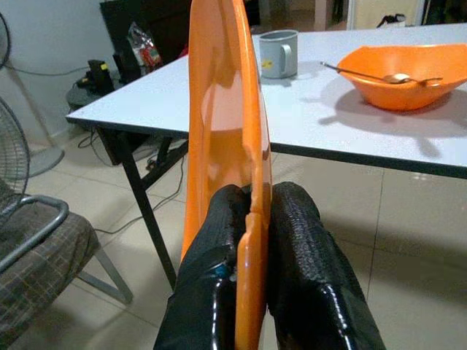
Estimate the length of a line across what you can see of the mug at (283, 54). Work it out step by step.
Real size: about 7.2 cm
Endpoints: (260, 54), (297, 54)
Size in the image = 297 - 260 = 37 px
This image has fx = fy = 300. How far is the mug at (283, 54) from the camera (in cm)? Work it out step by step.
Distance = focal length * real size / size in the image = 300 * 7.2 / 37 = 58.4 cm
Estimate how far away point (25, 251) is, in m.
0.702
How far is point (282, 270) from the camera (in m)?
0.063
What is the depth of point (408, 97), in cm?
38.4
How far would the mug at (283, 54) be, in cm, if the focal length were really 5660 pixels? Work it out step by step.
Distance = focal length * real size / size in the image = 5660 * 7.2 / 37 = 1101.4 cm
